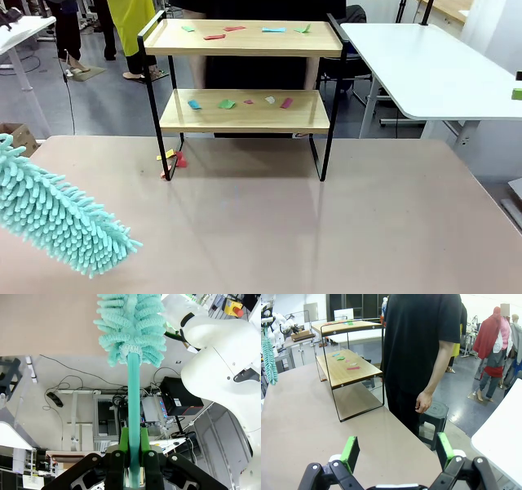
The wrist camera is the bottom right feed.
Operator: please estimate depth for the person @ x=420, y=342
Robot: approx. 0.61 metres
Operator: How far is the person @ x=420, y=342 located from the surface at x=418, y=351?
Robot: approx. 0.04 metres
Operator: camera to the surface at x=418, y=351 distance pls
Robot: approx. 0.64 metres
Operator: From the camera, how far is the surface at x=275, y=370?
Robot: approx. 0.64 metres
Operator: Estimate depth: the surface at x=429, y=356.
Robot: approx. 0.63 metres
